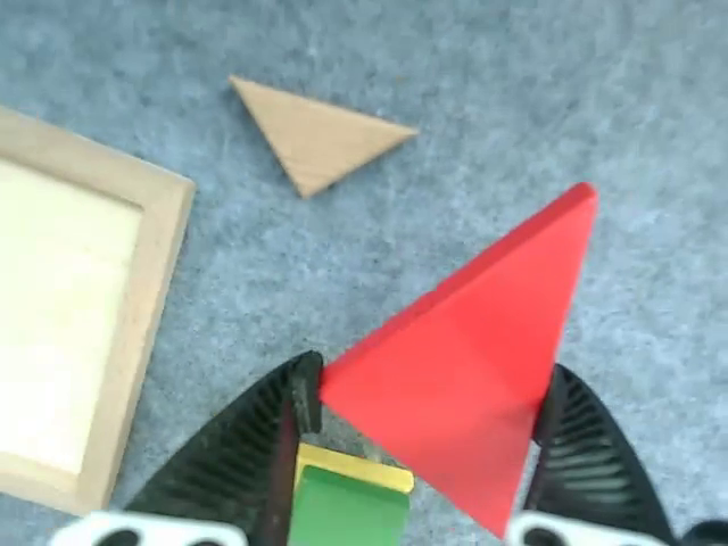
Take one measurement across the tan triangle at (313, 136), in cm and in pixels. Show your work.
Actual size ~ 2.3 cm
Edges: (298, 190), (323, 102)
Size in the image = sqrt((323 - 298)**2 + (190 - 102)**2) = 91 px
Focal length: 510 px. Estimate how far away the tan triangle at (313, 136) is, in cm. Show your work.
Distance from the camera = focal length * actual size / size in the image = 510 * 2.3 / 91 = 12.9 cm
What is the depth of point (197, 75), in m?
0.133
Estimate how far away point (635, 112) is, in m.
0.135
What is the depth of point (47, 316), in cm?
15.5
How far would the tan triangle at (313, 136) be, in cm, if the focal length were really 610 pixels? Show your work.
Distance from the camera = focal length * actual size / size in the image = 610 * 2.3 / 91 = 15.4 cm
